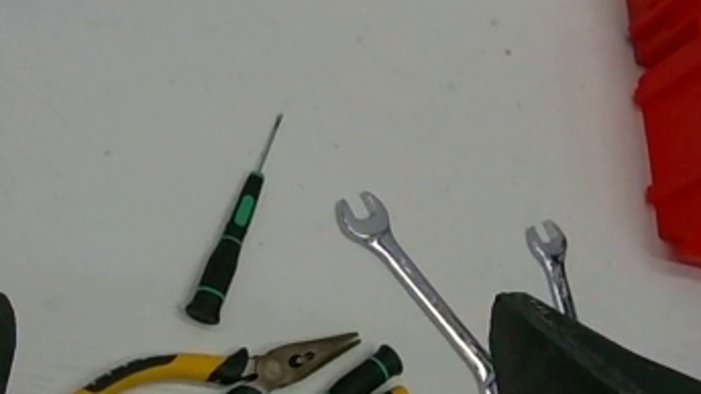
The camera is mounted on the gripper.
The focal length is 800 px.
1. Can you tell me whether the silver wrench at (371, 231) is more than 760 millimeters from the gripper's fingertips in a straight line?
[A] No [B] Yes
A
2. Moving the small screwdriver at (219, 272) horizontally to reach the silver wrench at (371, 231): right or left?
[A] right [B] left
A
